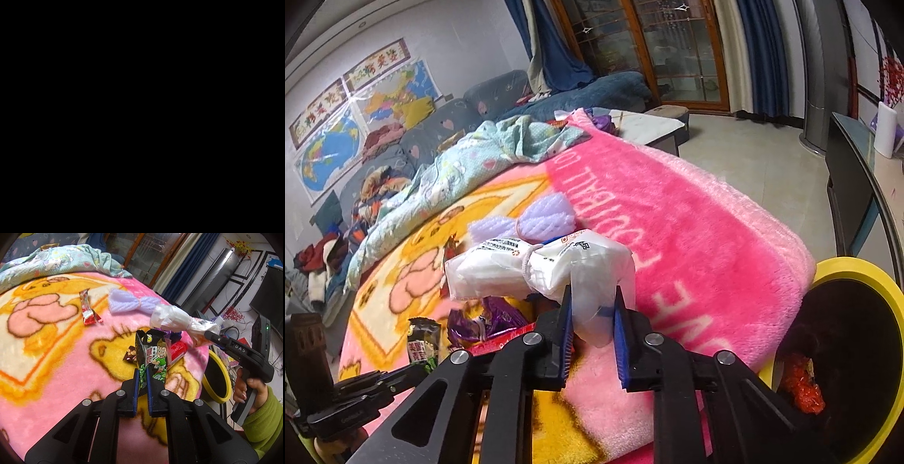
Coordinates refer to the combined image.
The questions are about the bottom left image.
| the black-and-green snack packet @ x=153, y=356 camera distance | 12.9 centimetres |
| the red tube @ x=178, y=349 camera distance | 20.6 centimetres |
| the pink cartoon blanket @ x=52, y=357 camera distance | 11.5 centimetres |
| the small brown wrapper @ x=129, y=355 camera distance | 17.3 centimetres |
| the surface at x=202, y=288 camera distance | 149.0 centimetres |
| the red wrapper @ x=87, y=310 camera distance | 18.3 centimetres |
